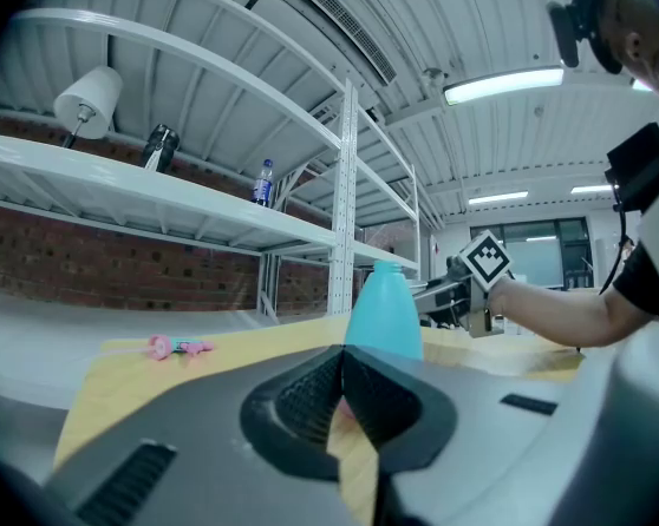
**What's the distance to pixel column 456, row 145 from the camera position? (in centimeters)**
About 190.7 cm.

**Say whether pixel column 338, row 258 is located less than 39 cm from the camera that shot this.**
Nope.

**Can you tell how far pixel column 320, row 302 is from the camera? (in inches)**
About 56.8 in.

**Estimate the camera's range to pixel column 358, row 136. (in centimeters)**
About 103.6 cm.

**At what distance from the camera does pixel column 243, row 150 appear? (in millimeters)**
About 730 mm.

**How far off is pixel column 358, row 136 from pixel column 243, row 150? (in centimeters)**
About 74.9 cm.

